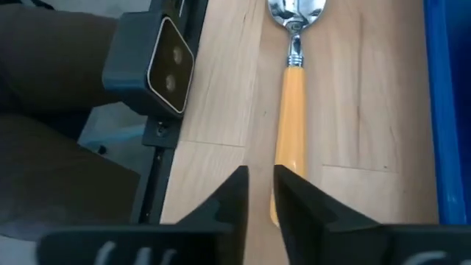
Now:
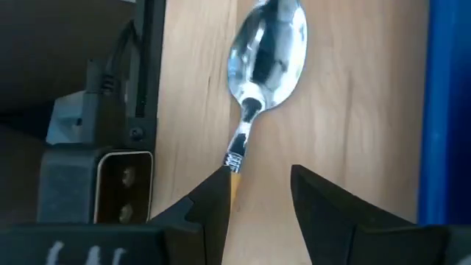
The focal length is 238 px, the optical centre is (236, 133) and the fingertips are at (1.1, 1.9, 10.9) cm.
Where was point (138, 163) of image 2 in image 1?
[184, 49]
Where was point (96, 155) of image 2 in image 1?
[161, 13]
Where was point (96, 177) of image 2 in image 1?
[159, 29]
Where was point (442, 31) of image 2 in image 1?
out of view
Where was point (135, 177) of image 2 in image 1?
[181, 58]
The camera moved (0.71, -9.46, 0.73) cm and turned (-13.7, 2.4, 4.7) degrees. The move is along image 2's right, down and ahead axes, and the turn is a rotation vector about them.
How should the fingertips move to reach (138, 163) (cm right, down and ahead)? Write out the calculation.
In image 1: (184, 49)
Lens distortion: small
With the camera's turn undone = (184, 49) rotated by (13.7, -2.4, -4.7) degrees = (156, -18)
Shift in y = -18 - 163 = -181 px
Pixels from centre = -18 - 133 = -151 px
Depth = (focal length × move down - pixels from centre × move ahead) / shift = (238 × (-9.46) - (-151) × 0.73) / (-181) = (-2251.48 - (-110.23)) / (-181) = -2141.25 / (-181) = 11.8 cm
Right of the camera = (x - centre x) × depth / focal length = (138 - 236) × 11.8 / 238 = -4.9 cm
Down from the camera = (y - centre y) × depth / focal length = (163 - 133) × 11.8 / 238 = 1.5 cm
Offset = (right, down, depth) - fingertips = (-4.9, 1.5, 11.8) - (1.1, 1.9, 10.9) = (-6.0, -0.4, 0.9) cm
Between the fingers? no
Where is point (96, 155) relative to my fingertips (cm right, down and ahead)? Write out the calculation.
In image 1: (161, 13)
Lens distortion: small
With the camera's turn undone = (161, 13) rotated by (13.7, -2.4, -4.7) degrees = (122, -64)
Shift in y = -64 - 155 = -219 px
Pixels from centre = -64 - 133 = -197 px
Depth = (focal length × move down - pixels from centre × move ahead) / shift = (238 × (-9.46) - (-197) × 0.73) / (-219) = (-2251.48 - (-143.81)) / (-219) = -2107.67 / (-219) = 9.6 cm
Right of the camera = (x - centre x) × depth / focal length = (96 - 236) × 9.6 / 238 = -5.6 cm
Down from the camera = (y - centre y) × depth / focal length = (155 - 133) × 9.6 / 238 = 0.9 cm
Offset = (right, down, depth) - fingertips = (-5.6, 0.9, 9.6) - (1.1, 1.9, 10.9) = (-6.7, -1.0, -1.3) cm
Between the fingers? no
